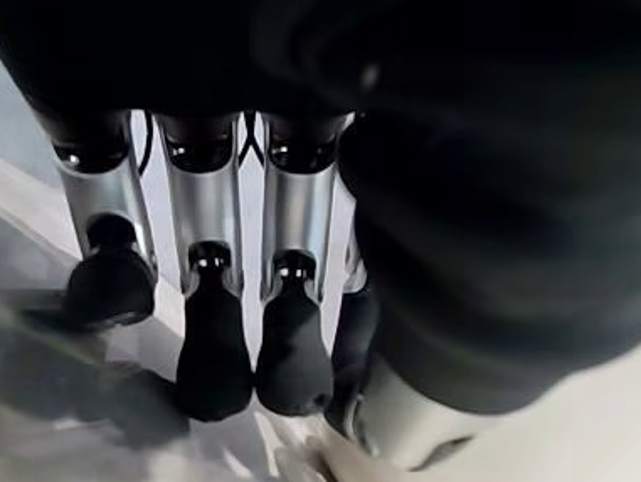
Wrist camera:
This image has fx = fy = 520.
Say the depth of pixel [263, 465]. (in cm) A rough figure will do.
14 centimeters
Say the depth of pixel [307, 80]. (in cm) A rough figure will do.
7 centimeters
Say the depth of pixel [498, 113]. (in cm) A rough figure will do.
5 centimeters
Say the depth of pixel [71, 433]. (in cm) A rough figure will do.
8 centimeters
